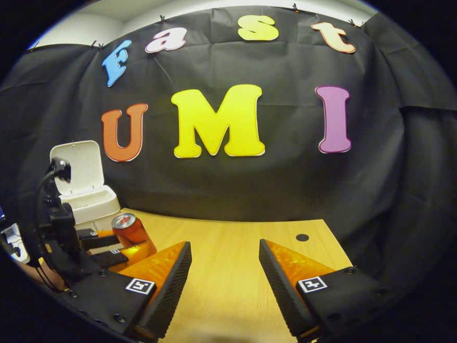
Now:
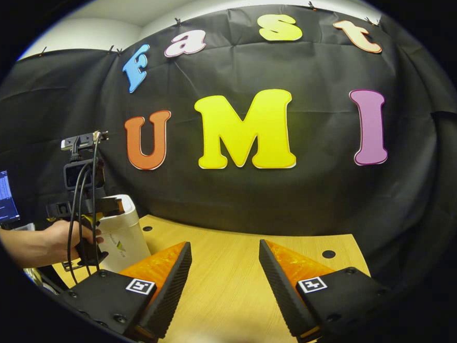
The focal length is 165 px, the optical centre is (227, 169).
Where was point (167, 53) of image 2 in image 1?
[148, 49]
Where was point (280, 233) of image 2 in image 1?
[253, 219]
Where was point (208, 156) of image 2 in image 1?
[183, 146]
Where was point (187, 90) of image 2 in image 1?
[164, 85]
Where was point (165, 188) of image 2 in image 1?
[141, 179]
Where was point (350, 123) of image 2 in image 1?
[315, 115]
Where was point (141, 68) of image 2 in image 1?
[121, 63]
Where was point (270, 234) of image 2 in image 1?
[244, 221]
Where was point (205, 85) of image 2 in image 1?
[182, 80]
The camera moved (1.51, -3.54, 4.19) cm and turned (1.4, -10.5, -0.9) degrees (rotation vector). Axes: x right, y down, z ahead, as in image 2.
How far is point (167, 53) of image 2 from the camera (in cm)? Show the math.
Same point in image 1: (148, 49)
Lens distortion: too large to triangulate
Estimated depth ≈ 63.3 cm
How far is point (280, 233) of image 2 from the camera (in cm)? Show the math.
Same point in image 1: (253, 219)
Lens distortion: too large to triangulate
Estimated depth ≈ 64.2 cm
